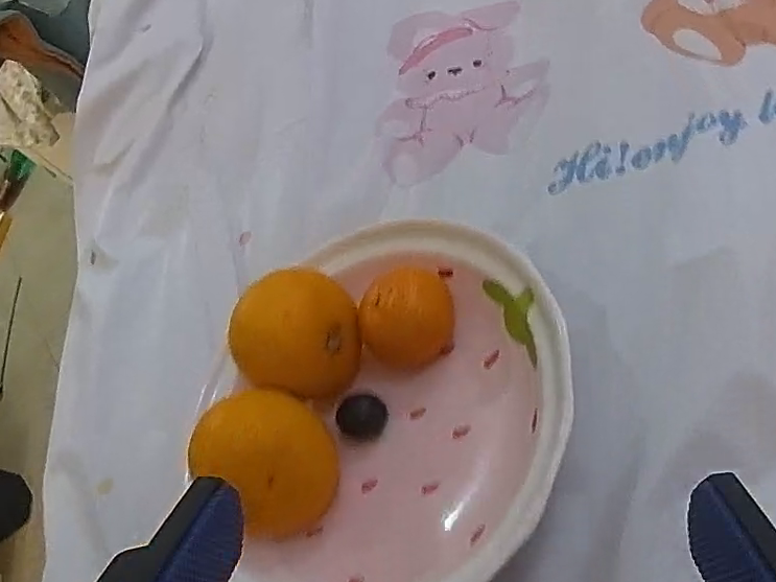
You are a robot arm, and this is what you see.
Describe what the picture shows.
A pink dish with a pale rim holds three orange citrus fruits and a small dark round object, on a white cloth printed with cartoon animals and lettering, with gripper fingers at the bottom edge.

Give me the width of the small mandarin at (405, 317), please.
4.3 centimeters

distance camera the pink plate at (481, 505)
24.0 centimeters

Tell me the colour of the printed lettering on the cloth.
The printed lettering is blue.

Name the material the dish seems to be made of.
Glazed ceramic

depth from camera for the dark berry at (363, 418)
27.8 centimeters

